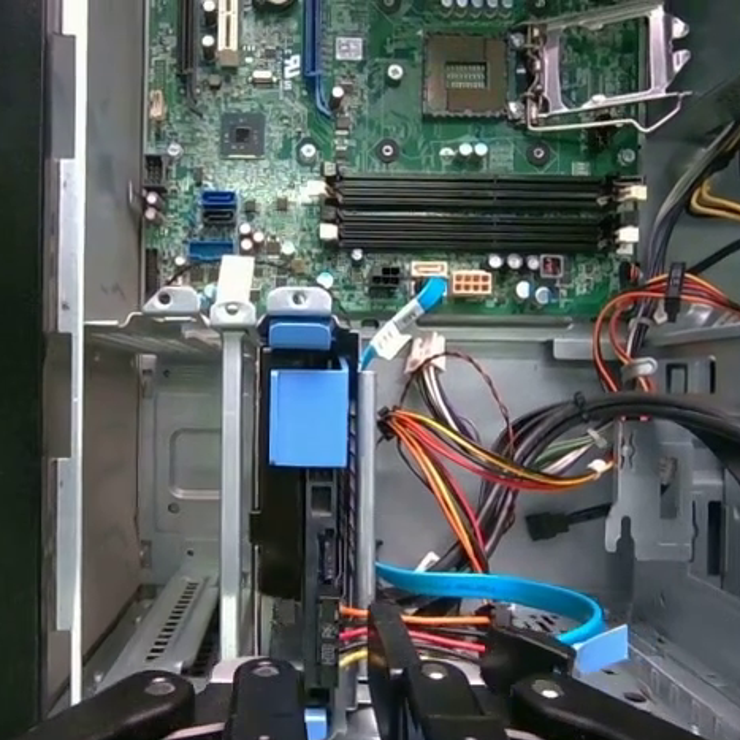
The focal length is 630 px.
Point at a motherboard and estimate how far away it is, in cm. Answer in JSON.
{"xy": [346, 143], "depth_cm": 30.7}
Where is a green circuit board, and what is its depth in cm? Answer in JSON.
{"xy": [370, 35], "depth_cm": 30.7}
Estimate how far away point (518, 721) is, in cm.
10.5
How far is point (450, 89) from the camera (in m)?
0.30
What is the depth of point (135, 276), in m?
0.30
